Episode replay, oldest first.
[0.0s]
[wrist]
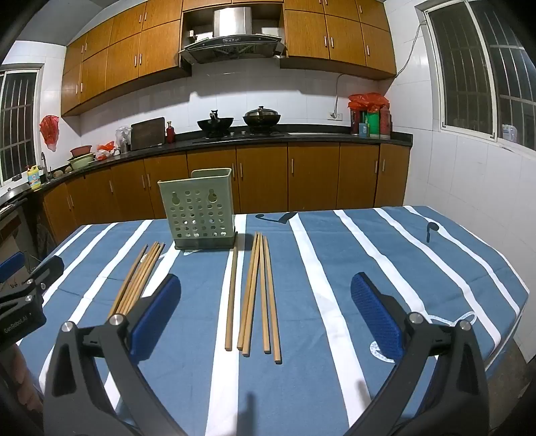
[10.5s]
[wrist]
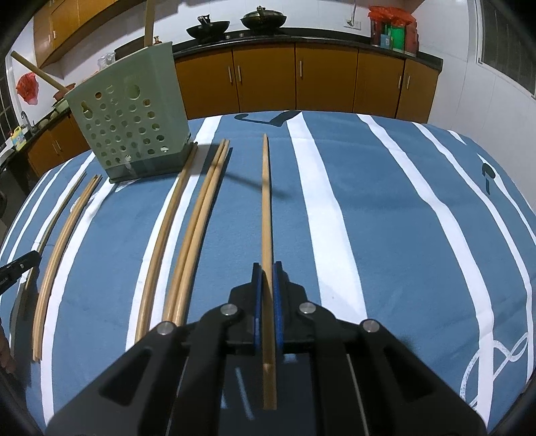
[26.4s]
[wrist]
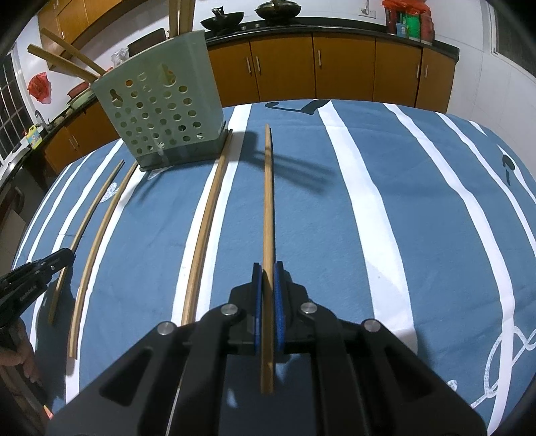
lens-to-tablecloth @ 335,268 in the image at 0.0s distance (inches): 12.7
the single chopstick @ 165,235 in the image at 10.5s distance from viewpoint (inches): 6.1
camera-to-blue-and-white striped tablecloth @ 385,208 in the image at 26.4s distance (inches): 5.9
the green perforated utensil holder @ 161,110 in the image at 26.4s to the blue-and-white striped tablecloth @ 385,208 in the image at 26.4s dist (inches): 9.1
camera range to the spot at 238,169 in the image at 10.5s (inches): 8.2
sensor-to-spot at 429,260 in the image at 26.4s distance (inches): 4.5
